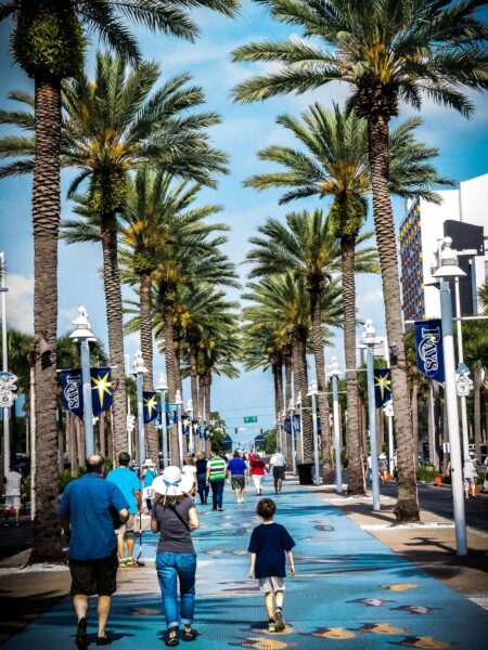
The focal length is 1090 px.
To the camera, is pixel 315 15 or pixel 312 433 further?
pixel 312 433

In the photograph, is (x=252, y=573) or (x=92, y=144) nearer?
(x=252, y=573)

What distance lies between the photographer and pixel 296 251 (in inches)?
1781

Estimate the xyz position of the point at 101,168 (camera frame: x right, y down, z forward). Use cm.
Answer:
(-360, -396, 2764)

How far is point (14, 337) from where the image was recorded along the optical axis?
6775 cm

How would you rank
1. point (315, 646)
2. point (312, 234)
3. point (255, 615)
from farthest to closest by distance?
point (312, 234), point (255, 615), point (315, 646)

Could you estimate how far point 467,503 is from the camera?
3078 cm

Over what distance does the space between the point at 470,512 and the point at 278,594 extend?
1681 cm

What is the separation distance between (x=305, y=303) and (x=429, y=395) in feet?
65.2

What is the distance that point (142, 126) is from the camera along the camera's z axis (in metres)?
27.8

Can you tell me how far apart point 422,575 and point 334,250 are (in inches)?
1254

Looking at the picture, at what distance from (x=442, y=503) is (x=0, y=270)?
1853cm

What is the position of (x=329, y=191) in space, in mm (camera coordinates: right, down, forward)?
(2689, -4231, 34562)

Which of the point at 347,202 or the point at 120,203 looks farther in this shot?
the point at 347,202

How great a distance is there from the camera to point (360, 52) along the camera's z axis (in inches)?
938

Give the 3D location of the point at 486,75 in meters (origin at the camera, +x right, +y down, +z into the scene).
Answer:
(5.22, -5.38, 23.55)

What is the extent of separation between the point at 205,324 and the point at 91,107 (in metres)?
38.2

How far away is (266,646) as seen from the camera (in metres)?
9.42

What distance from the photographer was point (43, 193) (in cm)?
1897

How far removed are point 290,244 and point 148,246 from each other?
9.31m

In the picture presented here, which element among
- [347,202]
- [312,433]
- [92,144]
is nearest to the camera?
[92,144]

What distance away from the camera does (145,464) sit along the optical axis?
23016 mm

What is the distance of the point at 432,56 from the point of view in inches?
933
